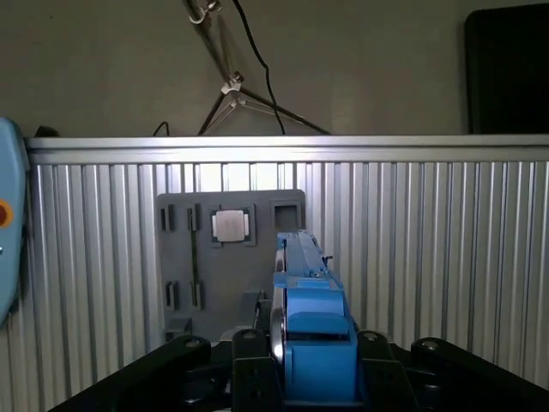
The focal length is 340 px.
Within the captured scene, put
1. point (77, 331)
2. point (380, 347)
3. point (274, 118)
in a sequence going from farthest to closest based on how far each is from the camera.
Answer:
1. point (274, 118)
2. point (77, 331)
3. point (380, 347)

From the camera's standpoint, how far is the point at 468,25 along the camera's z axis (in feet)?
3.956

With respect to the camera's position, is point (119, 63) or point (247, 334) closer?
point (247, 334)

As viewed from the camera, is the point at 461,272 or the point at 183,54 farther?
the point at 183,54

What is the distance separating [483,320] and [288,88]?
101.3cm

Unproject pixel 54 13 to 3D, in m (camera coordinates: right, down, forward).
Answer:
(-0.817, -0.735, 1.250)

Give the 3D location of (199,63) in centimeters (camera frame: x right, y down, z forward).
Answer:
(-27.8, -55.1, 126.1)

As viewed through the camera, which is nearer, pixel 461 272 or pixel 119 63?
pixel 461 272

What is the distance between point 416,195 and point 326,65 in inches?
36.73

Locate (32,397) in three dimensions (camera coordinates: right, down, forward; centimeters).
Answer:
(-35.3, 27.3, 49.2)

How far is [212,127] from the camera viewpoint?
1192 mm

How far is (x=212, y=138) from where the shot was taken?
0.476 meters

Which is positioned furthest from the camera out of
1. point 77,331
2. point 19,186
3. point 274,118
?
point 274,118

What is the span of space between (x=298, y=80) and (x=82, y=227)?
0.997 m

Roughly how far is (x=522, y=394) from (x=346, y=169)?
1.332ft

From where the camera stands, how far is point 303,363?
106 mm

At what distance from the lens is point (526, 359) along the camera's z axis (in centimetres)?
49.5

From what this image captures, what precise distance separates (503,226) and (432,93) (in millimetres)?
940

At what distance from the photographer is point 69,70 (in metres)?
1.259

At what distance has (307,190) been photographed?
478mm

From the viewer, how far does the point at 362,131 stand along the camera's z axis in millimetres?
1264

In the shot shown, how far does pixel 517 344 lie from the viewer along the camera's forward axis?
49.4 cm

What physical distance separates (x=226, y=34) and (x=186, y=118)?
0.335 metres
